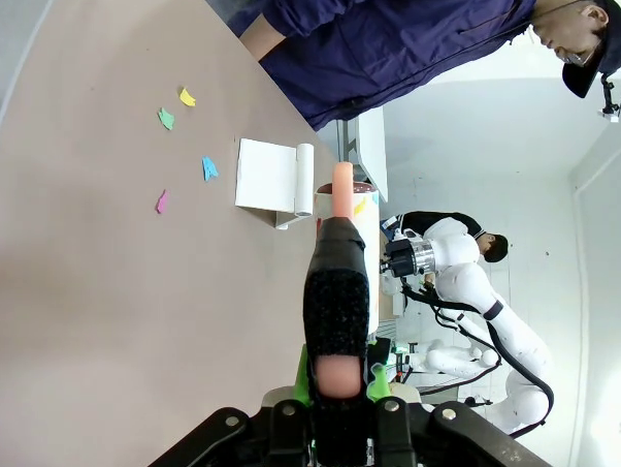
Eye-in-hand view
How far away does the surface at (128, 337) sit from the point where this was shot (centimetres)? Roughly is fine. Approximately 31 cm.
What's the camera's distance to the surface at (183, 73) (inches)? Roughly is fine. Depth: 16 in.
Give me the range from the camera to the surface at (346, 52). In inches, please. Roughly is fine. It's about 28 in away.
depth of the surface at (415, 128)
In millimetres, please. It's roughly 3274 mm from the lens.
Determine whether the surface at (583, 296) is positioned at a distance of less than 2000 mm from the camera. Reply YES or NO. NO
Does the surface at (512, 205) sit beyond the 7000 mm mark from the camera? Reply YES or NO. NO
